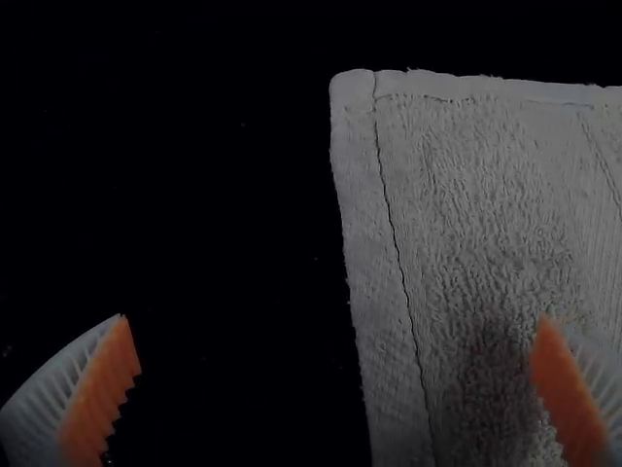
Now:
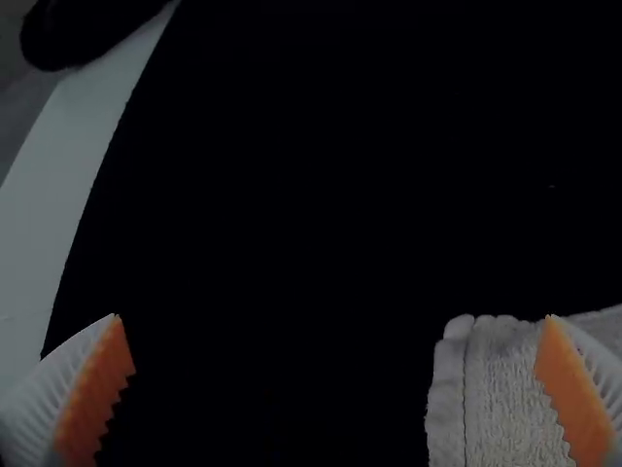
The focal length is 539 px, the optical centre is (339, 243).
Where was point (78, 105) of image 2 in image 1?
out of view
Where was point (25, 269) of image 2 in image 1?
out of view
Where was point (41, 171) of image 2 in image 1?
out of view
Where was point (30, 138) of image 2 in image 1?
out of view
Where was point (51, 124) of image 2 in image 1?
out of view
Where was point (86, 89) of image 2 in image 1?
out of view
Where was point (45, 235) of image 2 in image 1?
out of view
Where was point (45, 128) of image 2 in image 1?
out of view
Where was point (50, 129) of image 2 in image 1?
out of view
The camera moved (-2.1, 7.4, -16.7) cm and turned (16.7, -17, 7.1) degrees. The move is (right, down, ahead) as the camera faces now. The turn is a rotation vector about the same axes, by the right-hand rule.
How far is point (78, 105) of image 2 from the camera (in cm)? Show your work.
In image 1: out of view, so can't triangulate
Estimated depth ≈ 55.9 cm
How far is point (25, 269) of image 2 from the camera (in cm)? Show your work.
In image 1: out of view, so can't triangulate
Estimated depth ≈ 38.4 cm
